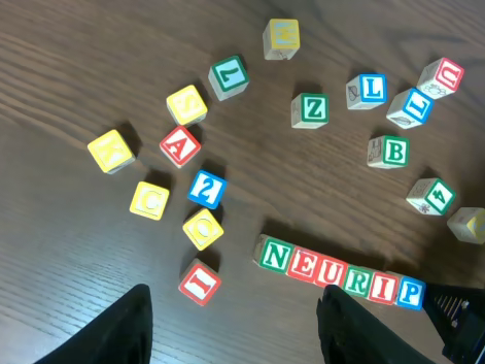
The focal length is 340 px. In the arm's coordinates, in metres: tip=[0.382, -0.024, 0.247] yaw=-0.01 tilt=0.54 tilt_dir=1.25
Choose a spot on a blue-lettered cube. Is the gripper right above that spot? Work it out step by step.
Blue-lettered cube: pixel (367, 89)
Spot straight below the gripper: (187, 235)
Gap right in the image ≈ 0.183 m
Gap up in the image ≈ 0.152 m
Image right, in the arm's axes = (cos(yaw), sin(yaw)) = (cos(-0.01), sin(-0.01)) = (1.000, -0.010)
Image up, in the arm's axes = (-sin(yaw), cos(yaw)) = (0.010, 1.000)
Move = gap right × image right + gap up × image up = 0.183 × (1.000, -0.010) + 0.152 × (0.010, 1.000) = (0.185, 0.150) m
Goal = tip + move = (0.382, -0.024) + (0.185, 0.150) = (0.567, 0.126) m
Length of the move = √(0.185² + 0.150²) = 0.238 m
Lined up (within 0.02 m)? 0.238 ≥ 0.02, so no
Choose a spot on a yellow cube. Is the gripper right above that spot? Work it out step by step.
Yellow cube: pixel (202, 228)
Spot straight below the gripper: (187, 235)
Gap right in the image ≈ 0.014 m
Gap up in the image ≈ 0.006 m
Image right, in the arm's axes = (cos(yaw), sin(yaw)) = (cos(-0.01), sin(-0.01)) = (1.000, -0.010)
Image up, in the arm's axes = (-sin(yaw), cos(yaw)) = (0.010, 1.000)
Move = gap right × image right + gap up × image up = 0.014 × (1.000, -0.010) + 0.006 × (0.010, 1.000) = (0.014, 0.006) m
Goal = tip + move = (0.382, -0.024) + (0.014, 0.006) = (0.396, -0.018) m
Length of the move = √(0.014² + 0.006²) = 0.015 m
Lined up (within 0.02 m)? 0.015 < 0.02, so yes
